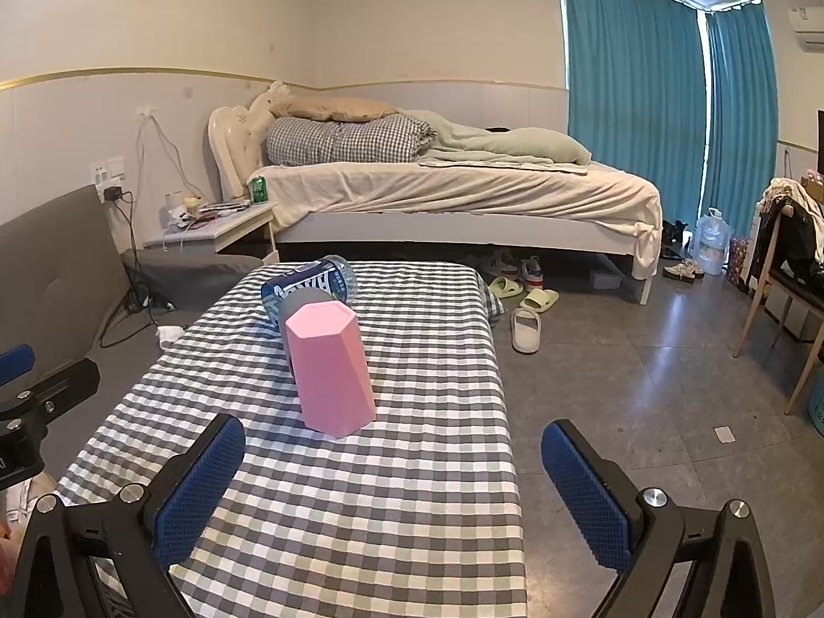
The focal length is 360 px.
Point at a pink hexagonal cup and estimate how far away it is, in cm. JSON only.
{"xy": [323, 332], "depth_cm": 24.5}
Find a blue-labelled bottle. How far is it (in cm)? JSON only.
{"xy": [332, 275], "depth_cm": 43.4}
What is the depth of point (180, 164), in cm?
128.1
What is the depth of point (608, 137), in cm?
242.1
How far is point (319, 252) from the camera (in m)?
1.78
